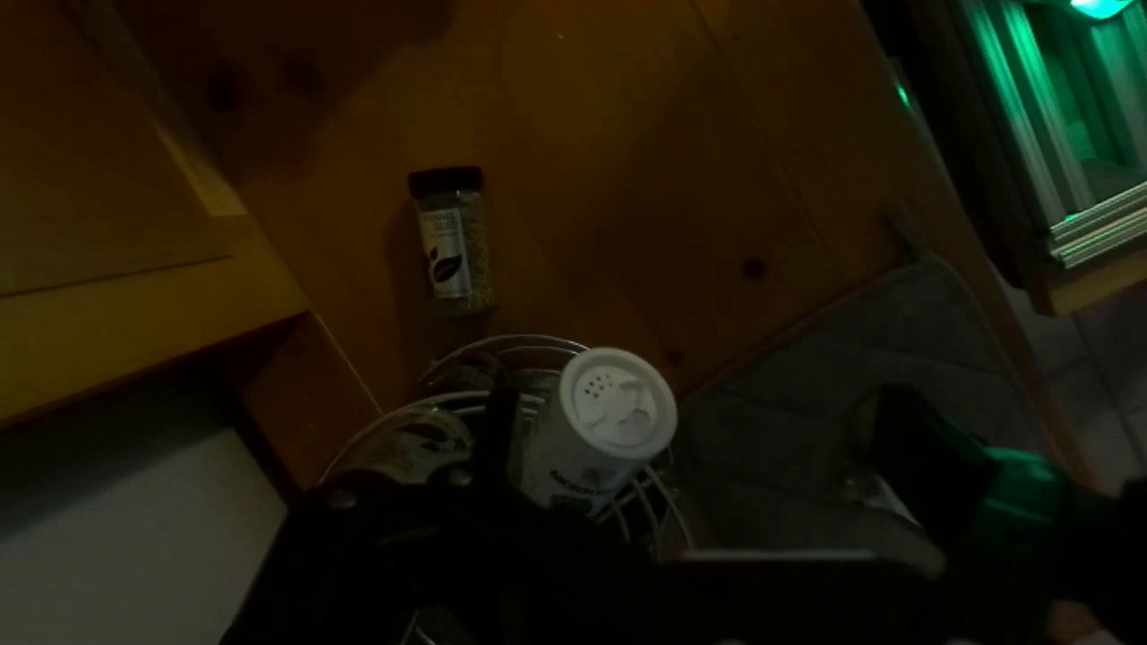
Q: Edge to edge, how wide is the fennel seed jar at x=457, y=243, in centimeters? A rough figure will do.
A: roughly 4 cm
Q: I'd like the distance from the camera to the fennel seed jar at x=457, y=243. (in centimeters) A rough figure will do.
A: roughly 39 cm
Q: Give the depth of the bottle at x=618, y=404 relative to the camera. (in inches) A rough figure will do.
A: roughly 8 in
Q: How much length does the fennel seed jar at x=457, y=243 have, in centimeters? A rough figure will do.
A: roughly 9 cm
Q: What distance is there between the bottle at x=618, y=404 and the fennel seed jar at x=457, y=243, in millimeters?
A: roughly 207 mm
